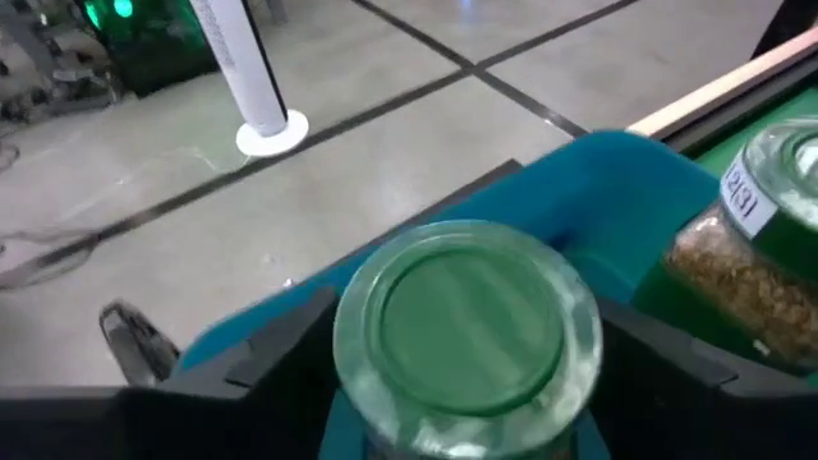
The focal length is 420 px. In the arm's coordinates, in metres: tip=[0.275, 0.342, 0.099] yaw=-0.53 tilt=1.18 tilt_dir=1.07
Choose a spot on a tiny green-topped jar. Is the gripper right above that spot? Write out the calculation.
Tiny green-topped jar: pixel (467, 330)
Spot straight below the gripper: (450, 306)
Gap right in the image ≈ 0.002 m
Gap up in the image ≈ -0.025 m
Image right, in the arm's axes = (cos(yaw), sin(yaw)) = (cos(-0.53), sin(-0.53)) = (0.863, -0.506)
Image up, in the arm's axes = (-sin(yaw), cos(yaw)) = (0.506, 0.863)
Move = gap right · image right + gap up · image up = 0.002 · (0.863, -0.506) + (-0.025) · (0.506, 0.863) = (-0.011, -0.023) m
New position = tip + move = (0.275, 0.342) + (-0.011, -0.023) = (0.264, 0.319) m
Length of the move = √((-0.011)² + (-0.023)²) = 0.025 m
Lined up (within 0.02 m)? 0.025 ≥ 0.02, so no
